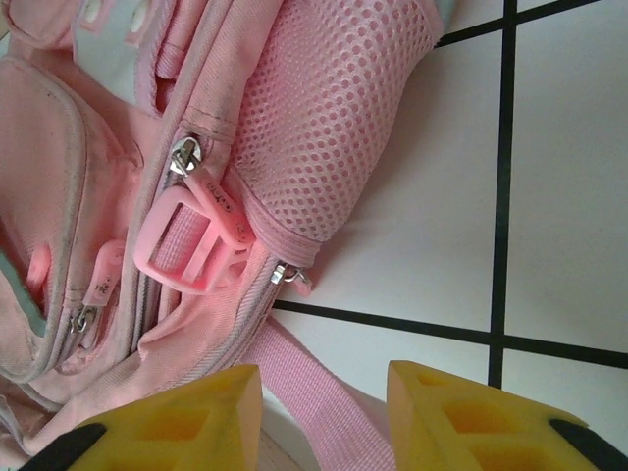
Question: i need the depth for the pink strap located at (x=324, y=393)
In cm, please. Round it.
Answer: Close to 15 centimeters.

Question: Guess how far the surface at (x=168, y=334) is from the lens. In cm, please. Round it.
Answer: Estimated at 15 centimeters.

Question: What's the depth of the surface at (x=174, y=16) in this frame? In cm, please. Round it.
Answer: 13 centimeters or so.

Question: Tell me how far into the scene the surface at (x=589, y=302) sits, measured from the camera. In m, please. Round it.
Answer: Roughly 0.10 meters from the viewpoint.

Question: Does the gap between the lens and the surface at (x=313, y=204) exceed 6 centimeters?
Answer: yes

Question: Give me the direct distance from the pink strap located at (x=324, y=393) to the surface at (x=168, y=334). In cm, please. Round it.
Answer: Best guess: 7 centimeters.

